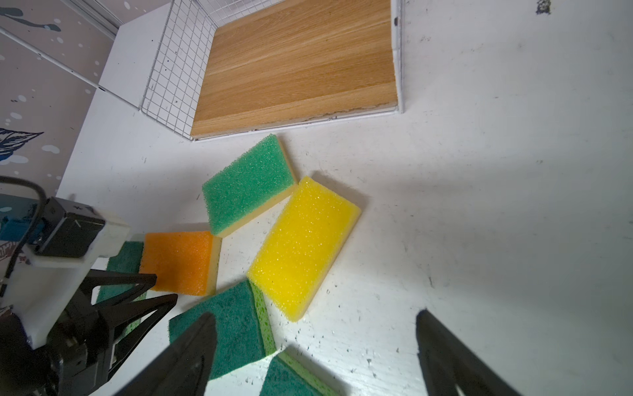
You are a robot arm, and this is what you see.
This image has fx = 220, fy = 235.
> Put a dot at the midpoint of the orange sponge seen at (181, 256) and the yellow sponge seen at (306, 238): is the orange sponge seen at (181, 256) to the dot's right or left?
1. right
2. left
2
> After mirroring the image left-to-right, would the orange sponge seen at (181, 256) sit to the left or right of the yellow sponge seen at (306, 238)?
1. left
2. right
2
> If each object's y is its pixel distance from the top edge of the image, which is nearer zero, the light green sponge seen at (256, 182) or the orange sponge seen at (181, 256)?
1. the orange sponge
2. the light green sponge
2
